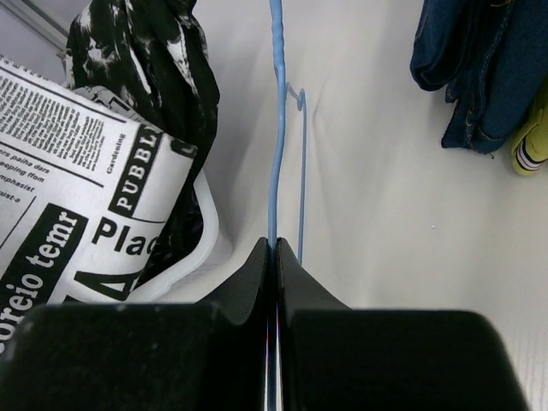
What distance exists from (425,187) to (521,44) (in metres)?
0.175

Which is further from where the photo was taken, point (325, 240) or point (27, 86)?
point (325, 240)

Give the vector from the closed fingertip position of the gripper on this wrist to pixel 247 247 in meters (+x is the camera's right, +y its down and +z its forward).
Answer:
(-0.034, 0.028, 0.230)

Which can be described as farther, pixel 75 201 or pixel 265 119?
pixel 265 119

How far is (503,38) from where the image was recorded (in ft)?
0.547

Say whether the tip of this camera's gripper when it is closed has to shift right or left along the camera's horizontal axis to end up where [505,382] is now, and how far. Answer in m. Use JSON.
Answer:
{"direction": "right", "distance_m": 0.022}

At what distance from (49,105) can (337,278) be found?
28.5cm

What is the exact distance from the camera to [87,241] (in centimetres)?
25.1

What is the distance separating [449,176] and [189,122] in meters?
0.249

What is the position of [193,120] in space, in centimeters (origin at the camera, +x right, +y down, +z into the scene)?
(-7.4, -7.7, 29.6)

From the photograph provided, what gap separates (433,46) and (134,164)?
0.212 metres

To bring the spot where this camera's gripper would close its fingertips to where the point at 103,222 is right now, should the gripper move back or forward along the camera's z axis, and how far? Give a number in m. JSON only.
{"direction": "forward", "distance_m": 0.101}

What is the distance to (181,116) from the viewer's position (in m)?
0.291

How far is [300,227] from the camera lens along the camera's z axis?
0.361 m

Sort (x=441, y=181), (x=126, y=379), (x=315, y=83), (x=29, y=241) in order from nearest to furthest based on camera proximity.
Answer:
(x=126, y=379) < (x=29, y=241) < (x=441, y=181) < (x=315, y=83)

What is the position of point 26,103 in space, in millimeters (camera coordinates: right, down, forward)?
(-188, -78, 248)

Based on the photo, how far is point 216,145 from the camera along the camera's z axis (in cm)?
45.1

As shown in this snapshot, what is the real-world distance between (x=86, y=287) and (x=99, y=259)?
2.3 cm

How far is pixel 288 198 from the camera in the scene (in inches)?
14.94

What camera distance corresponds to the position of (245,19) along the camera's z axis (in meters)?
0.516

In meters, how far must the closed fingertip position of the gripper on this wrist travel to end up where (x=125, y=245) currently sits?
0.156

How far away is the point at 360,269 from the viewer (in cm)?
32.3

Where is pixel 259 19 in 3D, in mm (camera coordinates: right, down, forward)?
(-27, -286, 503)

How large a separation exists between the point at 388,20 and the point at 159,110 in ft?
0.994

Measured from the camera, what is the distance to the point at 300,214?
0.365m

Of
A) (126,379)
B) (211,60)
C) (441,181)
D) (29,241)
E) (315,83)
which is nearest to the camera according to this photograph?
(126,379)

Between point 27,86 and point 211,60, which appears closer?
point 27,86
